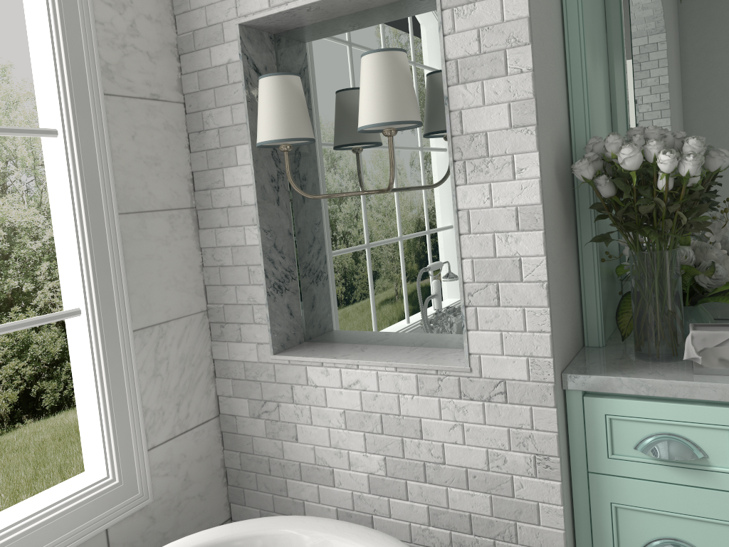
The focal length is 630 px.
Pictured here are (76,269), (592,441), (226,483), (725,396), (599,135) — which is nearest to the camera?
(725,396)

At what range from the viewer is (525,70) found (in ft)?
5.22

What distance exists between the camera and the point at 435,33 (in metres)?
1.89

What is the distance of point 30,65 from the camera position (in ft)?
23.2

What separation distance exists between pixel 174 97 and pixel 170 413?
106 cm

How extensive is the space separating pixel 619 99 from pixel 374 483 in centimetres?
154

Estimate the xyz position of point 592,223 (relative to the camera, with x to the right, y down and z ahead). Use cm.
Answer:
(69, -7, 190)

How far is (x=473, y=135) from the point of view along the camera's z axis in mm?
1679

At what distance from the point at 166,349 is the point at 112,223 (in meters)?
0.45

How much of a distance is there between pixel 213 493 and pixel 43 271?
579cm

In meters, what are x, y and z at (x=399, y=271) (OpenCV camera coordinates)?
(0.11, 0.08, 2.04)

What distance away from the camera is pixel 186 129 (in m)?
2.19

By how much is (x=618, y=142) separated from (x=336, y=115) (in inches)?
35.2

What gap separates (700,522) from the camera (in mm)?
1583

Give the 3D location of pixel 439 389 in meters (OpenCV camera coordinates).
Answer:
(0.22, 0.41, 1.82)

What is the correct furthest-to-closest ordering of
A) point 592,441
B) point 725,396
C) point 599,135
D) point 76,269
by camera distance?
point 599,135 > point 76,269 > point 592,441 > point 725,396

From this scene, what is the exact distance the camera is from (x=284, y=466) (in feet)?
7.04

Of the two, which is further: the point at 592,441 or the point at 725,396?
the point at 592,441

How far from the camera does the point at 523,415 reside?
1.70 meters

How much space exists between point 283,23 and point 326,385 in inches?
46.7

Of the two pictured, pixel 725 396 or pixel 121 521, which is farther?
pixel 121 521

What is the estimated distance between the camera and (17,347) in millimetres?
6813

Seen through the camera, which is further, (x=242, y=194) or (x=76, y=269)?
(x=242, y=194)
